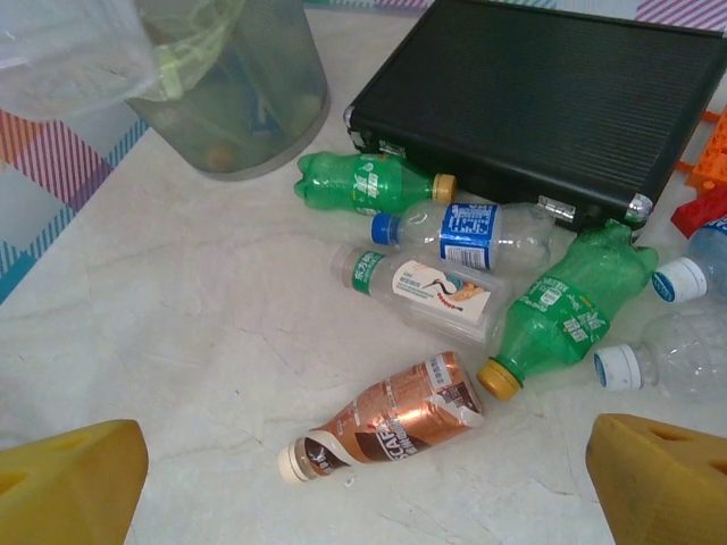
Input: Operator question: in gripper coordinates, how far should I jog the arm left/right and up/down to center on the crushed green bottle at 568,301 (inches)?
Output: right by 5.8 inches, down by 3.3 inches
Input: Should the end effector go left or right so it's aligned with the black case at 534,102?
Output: right
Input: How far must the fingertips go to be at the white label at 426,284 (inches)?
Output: 10.5 inches
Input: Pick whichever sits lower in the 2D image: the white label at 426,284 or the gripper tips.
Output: the gripper tips
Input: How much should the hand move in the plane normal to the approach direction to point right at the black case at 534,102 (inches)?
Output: right by 6.1 inches, up by 1.4 inches
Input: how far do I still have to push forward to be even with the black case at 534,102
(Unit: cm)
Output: 36.1 centimeters
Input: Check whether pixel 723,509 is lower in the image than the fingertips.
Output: yes
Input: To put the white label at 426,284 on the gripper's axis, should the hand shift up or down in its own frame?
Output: down
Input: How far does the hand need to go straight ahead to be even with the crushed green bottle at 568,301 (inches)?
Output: 8.1 inches
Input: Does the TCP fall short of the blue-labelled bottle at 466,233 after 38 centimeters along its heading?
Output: no
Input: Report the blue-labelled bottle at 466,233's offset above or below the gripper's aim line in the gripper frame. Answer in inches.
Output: down by 2.4 inches
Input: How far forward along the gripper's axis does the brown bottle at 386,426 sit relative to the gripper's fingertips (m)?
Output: 0.169 meters
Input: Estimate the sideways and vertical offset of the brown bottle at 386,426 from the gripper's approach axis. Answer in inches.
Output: right by 0.7 inches, down by 6.5 inches
